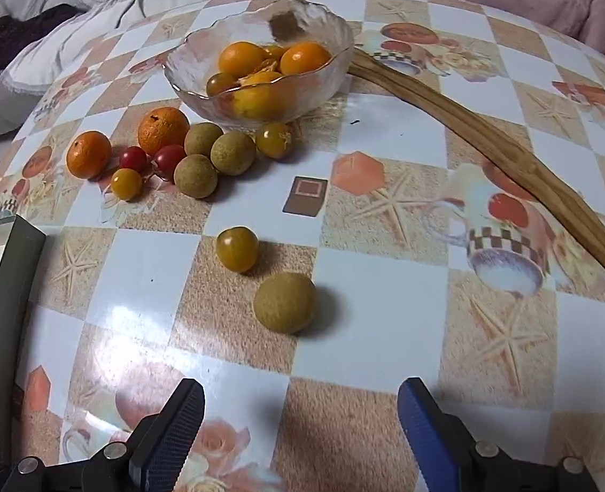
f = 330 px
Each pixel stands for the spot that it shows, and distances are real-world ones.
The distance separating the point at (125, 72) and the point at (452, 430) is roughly 41.6 centimetres.
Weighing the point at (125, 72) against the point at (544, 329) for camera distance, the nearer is the point at (544, 329).
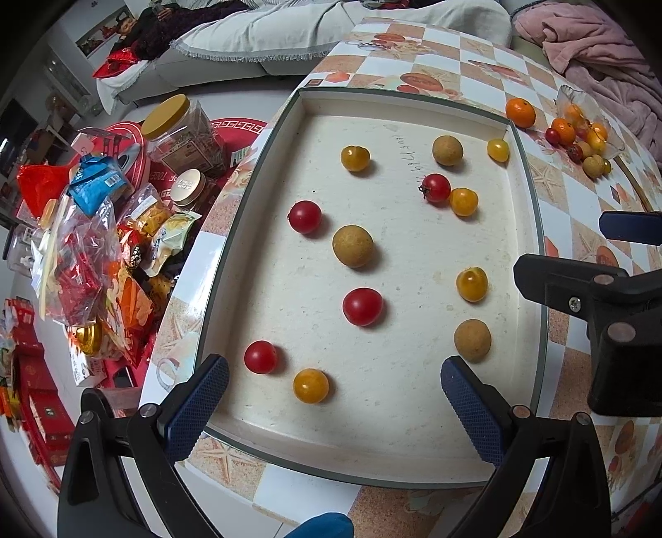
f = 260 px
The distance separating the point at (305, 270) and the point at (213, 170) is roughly 40.7 centimetres.
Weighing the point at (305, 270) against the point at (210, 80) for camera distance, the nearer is the point at (305, 270).
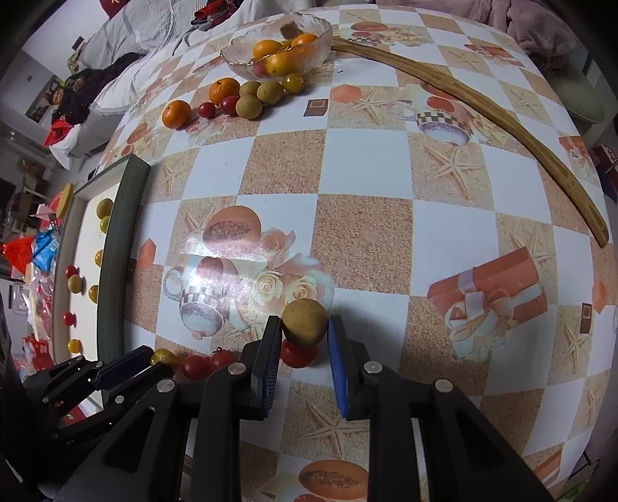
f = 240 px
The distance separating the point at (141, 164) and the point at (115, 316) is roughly 17.6 centimetres.
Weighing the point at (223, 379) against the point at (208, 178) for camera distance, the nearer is the point at (223, 379).
